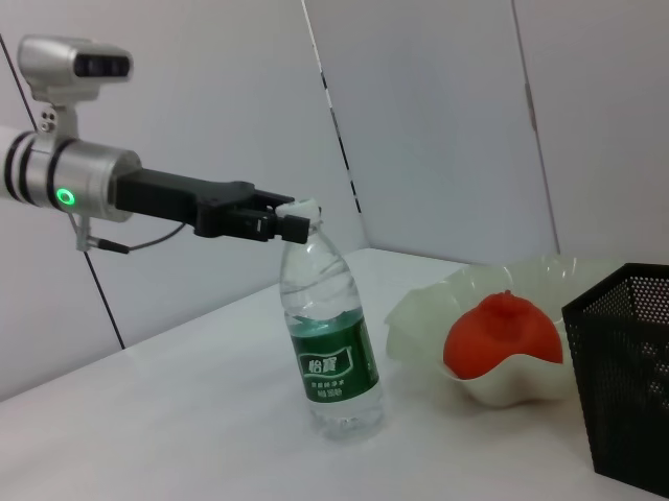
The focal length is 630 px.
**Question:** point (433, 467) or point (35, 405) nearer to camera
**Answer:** Point (433, 467).

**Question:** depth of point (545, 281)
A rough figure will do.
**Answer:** Approx. 60 cm.

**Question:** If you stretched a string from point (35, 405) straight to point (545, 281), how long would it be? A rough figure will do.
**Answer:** Approx. 59 cm.

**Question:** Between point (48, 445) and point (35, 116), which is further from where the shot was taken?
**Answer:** Point (35, 116).

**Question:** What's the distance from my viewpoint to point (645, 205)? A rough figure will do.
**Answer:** Approx. 56 cm.

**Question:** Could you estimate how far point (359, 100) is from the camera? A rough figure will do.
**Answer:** Approx. 88 cm.

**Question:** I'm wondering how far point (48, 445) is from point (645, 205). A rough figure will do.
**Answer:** Approx. 61 cm.

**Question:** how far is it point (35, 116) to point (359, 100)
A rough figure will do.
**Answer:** Approx. 41 cm.

